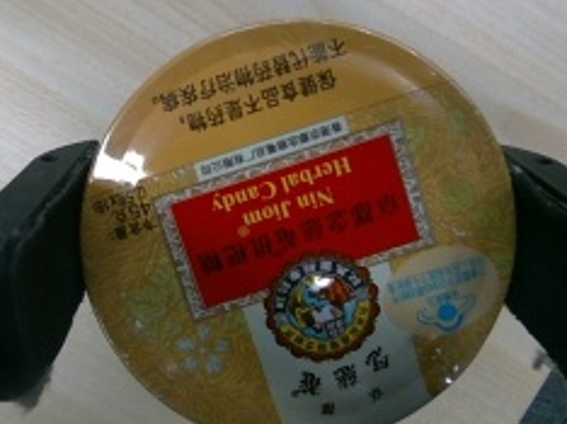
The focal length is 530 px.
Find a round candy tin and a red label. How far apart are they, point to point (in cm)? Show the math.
Round candy tin: at (299, 231), depth ≈ 7.2 cm
Red label: at (328, 204), depth ≈ 7.2 cm
Gap in the image plane ≈ 0.5 cm
Depth gap = 7.2 - 7.2 = 0.0 cm
Total distance = √(gap in the image plane² + depth gap²) = √(0.5² + 0.0²) = 0.5 cm
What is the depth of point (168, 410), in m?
0.17
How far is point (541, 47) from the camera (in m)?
0.17
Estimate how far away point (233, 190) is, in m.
0.07
